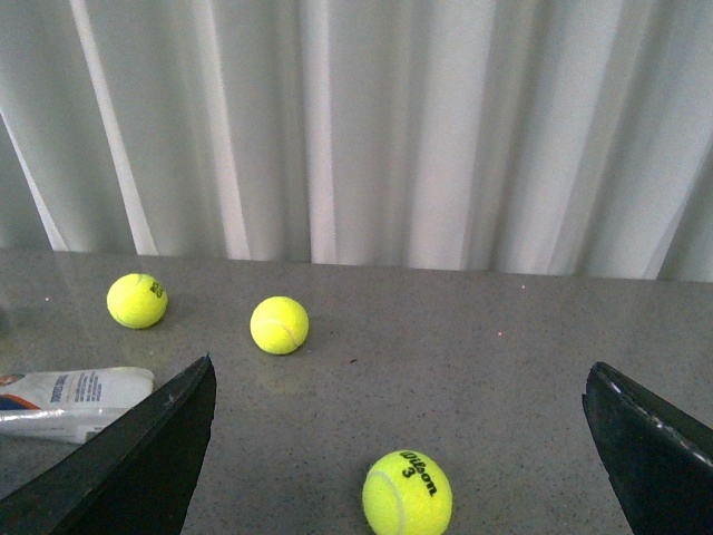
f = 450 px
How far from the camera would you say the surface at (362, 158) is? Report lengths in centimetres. Somewhere near 64.3 cm.
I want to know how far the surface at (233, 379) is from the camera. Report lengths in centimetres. About 49.3 cm.
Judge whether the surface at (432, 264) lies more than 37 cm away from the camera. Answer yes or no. yes
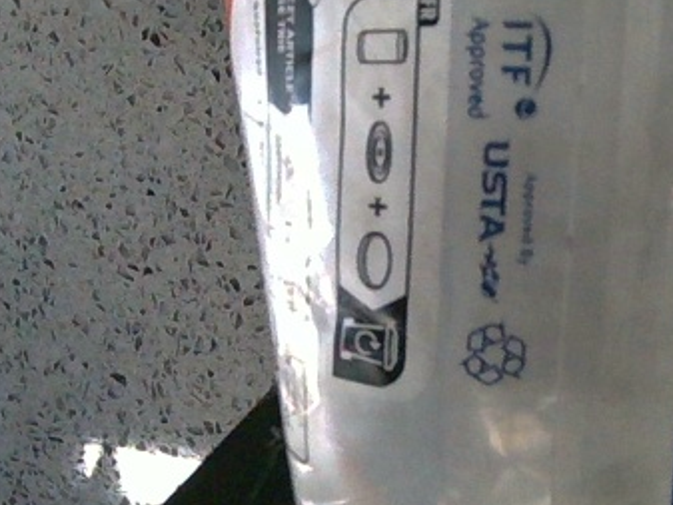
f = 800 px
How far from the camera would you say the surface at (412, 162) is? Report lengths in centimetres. Somewhere near 6.3 cm.
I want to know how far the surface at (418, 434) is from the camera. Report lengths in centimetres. About 6.6 cm.
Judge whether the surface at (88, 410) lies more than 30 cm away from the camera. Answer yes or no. no
